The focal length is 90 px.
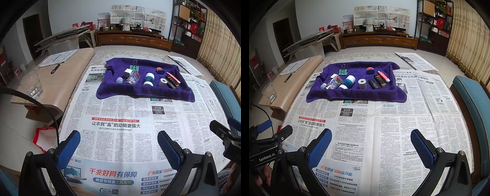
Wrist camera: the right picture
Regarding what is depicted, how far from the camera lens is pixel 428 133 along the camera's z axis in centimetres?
23.0

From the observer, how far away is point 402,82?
1.239ft

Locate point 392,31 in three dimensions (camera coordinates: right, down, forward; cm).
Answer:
(46.2, -156.8, 155.4)

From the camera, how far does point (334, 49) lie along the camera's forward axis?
5.934 feet

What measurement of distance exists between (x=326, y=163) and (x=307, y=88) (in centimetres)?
36.1

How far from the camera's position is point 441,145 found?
19.9 cm

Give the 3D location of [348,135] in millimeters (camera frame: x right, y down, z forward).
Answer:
(-61, 90, 241)

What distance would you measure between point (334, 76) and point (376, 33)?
1926 millimetres

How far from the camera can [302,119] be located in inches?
10.69

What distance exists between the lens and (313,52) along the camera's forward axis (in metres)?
1.139

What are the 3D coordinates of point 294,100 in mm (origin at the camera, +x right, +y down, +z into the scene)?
(-373, -12, 335)

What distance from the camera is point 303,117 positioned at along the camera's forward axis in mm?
278

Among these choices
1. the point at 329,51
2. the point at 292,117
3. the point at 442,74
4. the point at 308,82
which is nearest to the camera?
the point at 292,117

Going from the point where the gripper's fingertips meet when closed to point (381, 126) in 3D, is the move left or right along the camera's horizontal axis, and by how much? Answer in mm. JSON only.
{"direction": "right", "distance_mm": 27}

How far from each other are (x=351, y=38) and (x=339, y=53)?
463 millimetres

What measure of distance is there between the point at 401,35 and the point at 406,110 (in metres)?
2.167

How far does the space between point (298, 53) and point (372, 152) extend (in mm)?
1870

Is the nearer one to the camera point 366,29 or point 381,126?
point 381,126

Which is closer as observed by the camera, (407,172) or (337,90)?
(407,172)

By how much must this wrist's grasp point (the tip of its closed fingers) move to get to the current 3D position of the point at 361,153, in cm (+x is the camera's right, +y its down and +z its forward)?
(-2.7, 9.0, 8.1)

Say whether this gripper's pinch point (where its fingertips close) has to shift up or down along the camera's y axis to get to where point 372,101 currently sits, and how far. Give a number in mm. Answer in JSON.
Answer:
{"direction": "up", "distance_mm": 43}

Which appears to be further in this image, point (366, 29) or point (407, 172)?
point (366, 29)

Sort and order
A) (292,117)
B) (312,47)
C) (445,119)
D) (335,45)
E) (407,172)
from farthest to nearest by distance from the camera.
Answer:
1. (335,45)
2. (312,47)
3. (292,117)
4. (445,119)
5. (407,172)

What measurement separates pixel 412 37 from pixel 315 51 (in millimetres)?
2229

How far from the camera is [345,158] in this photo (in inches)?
7.90

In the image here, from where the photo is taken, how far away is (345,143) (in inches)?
8.94

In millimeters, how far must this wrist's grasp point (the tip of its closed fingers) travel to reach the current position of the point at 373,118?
145
